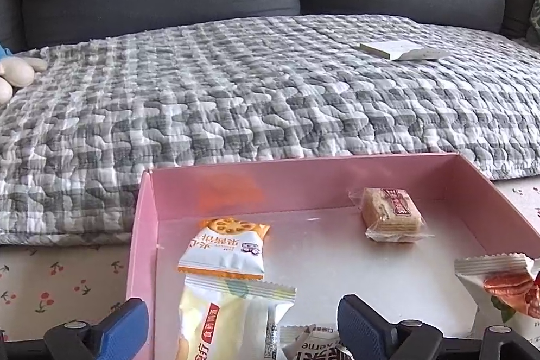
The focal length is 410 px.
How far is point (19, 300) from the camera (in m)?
0.250
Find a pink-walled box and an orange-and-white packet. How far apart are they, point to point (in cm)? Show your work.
Pink-walled box: pixel (317, 247), depth ≈ 27.7 cm
Orange-and-white packet: pixel (226, 247), depth ≈ 24.8 cm
Gap in the image plane ≈ 6.1 cm
Depth gap = 27.7 - 24.8 = 2.9 cm
Total distance = √(gap in the image plane² + depth gap²) = √(6.1² + 2.9²) = 6.8 cm
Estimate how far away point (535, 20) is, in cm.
76.6
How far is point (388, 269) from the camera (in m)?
0.258
